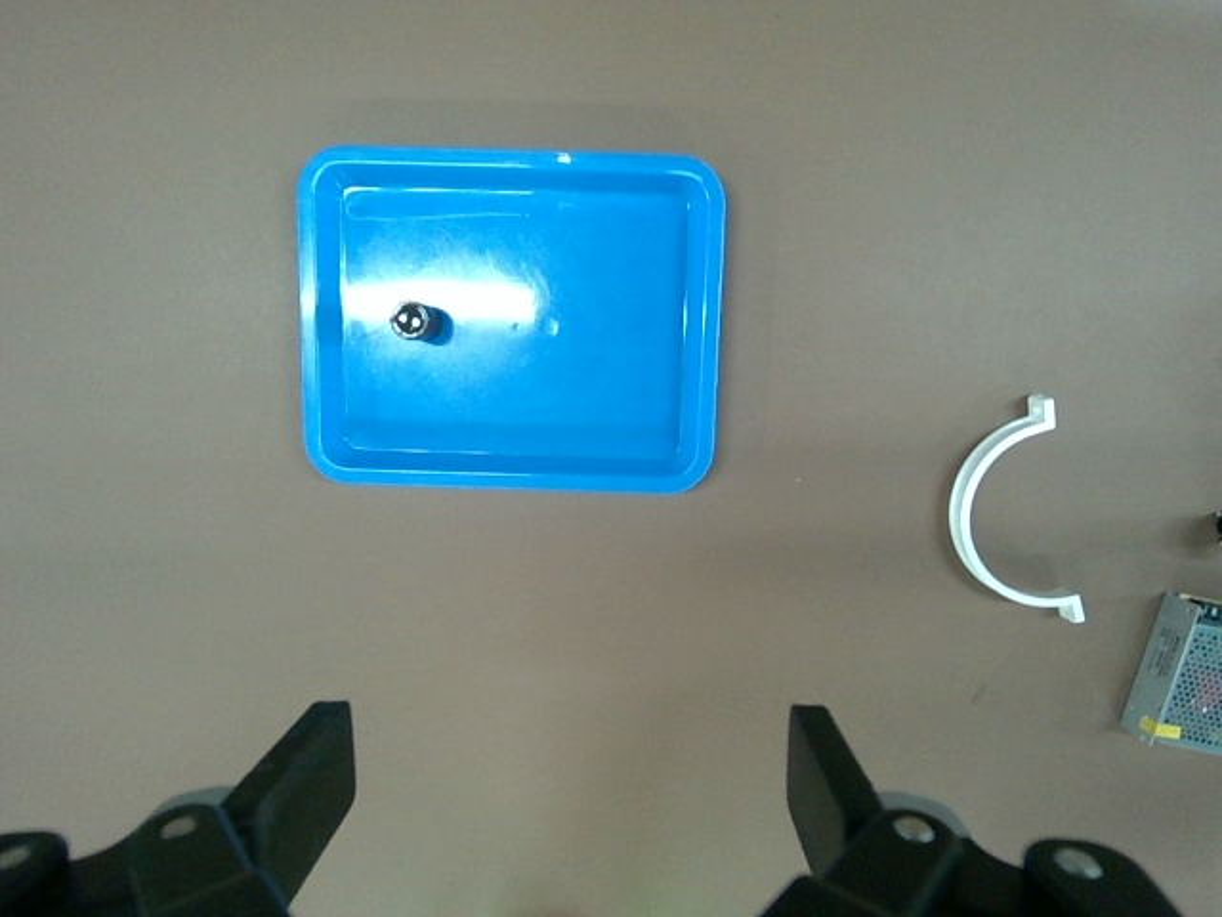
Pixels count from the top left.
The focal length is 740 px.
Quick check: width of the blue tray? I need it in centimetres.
about 33.1 centimeters
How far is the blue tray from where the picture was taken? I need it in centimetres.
about 60.7 centimeters
